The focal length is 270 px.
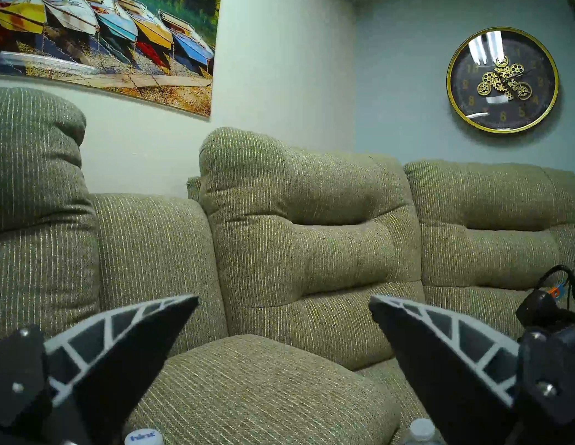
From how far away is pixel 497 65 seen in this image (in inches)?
46.19

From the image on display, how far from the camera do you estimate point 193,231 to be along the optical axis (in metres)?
0.648

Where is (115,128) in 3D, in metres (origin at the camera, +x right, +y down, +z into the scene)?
(-0.524, -0.291, 0.758)

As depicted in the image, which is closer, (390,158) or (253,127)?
(390,158)

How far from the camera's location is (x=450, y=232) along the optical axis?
876 mm

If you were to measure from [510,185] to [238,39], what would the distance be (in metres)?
1.202

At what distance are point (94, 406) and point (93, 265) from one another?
443 mm

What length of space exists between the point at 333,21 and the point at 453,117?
0.956m

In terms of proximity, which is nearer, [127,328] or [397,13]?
[127,328]

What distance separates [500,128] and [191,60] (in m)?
1.433

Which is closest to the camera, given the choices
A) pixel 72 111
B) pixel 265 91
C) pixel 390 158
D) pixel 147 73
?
pixel 72 111

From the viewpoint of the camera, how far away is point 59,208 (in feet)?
1.187

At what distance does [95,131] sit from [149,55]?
12.67 inches

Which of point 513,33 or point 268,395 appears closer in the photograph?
point 268,395

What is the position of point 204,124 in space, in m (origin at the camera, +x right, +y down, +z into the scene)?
(-0.312, -0.371, 0.985)

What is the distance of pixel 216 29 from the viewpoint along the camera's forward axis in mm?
984

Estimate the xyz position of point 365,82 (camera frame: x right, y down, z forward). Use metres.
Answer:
(0.511, -0.912, 1.685)

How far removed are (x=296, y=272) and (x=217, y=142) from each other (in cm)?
39.2

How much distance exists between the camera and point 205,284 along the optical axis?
2.068 ft

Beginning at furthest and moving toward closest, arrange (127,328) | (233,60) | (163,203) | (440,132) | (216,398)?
(440,132), (233,60), (163,203), (216,398), (127,328)

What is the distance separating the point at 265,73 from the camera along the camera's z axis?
1.194 meters

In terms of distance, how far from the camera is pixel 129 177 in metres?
0.800

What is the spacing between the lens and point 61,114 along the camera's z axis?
1.265 feet
